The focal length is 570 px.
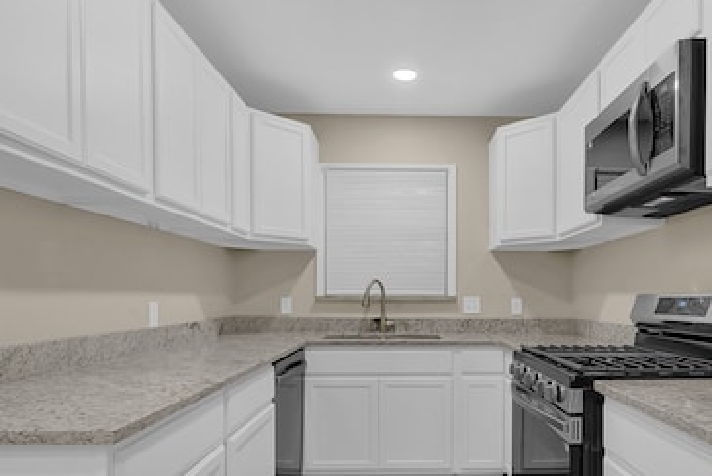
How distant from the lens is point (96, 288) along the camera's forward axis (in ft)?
7.93

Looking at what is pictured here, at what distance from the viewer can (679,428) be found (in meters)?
1.15

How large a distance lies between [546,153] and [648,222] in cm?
90

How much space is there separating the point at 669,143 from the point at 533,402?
40.2 inches

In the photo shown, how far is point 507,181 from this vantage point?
3.50 meters

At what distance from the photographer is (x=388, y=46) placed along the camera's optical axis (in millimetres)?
2969

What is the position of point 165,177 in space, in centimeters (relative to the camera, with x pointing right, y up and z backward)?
(-69, 21, -225)

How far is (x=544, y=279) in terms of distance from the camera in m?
3.84

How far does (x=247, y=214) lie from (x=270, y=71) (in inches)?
31.9

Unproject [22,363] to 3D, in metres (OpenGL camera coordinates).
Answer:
(-1.03, -0.40, -1.89)

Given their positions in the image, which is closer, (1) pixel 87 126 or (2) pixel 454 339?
(1) pixel 87 126

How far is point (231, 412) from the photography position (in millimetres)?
2030

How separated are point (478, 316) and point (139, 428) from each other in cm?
290

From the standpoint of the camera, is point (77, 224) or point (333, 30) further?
point (333, 30)

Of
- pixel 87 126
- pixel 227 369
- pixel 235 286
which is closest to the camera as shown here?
pixel 87 126

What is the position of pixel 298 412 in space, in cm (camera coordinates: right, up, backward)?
(-31, -97, -315)

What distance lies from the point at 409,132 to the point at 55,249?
2.47 meters

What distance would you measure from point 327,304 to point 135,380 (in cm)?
218

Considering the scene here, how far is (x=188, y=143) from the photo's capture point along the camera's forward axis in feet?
8.24

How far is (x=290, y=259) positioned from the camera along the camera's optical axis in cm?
403

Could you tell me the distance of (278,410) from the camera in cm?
273

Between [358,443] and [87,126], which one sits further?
[358,443]

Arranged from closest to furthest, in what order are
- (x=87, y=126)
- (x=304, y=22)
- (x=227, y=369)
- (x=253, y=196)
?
1. (x=87, y=126)
2. (x=227, y=369)
3. (x=304, y=22)
4. (x=253, y=196)
